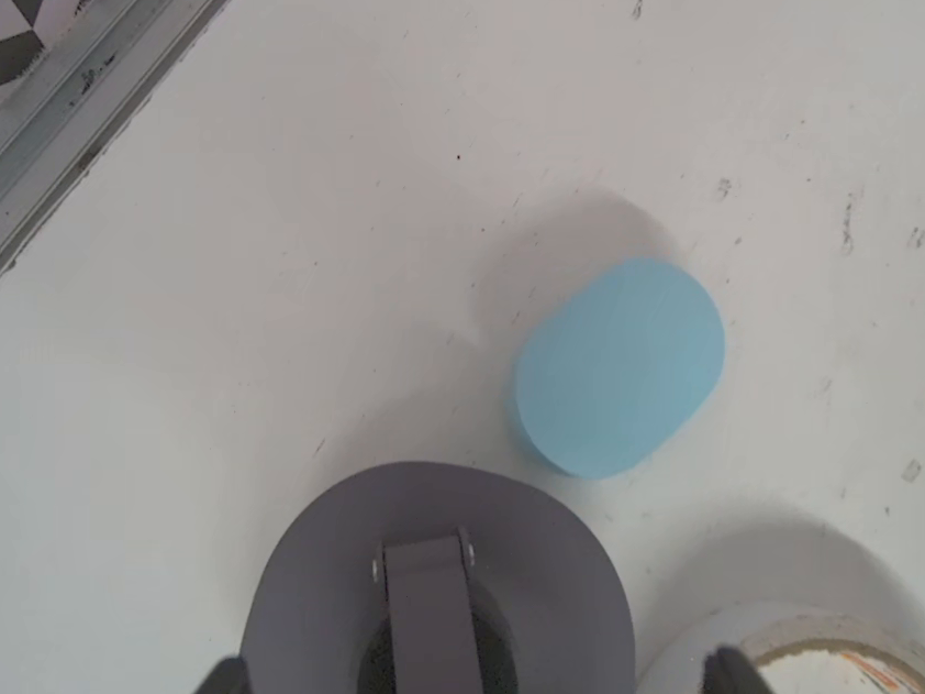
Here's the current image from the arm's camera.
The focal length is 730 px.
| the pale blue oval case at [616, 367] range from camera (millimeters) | 187 |
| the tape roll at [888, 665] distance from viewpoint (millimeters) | 175 |
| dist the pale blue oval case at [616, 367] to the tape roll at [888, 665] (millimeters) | 90 |
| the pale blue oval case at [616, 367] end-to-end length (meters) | 0.060 |
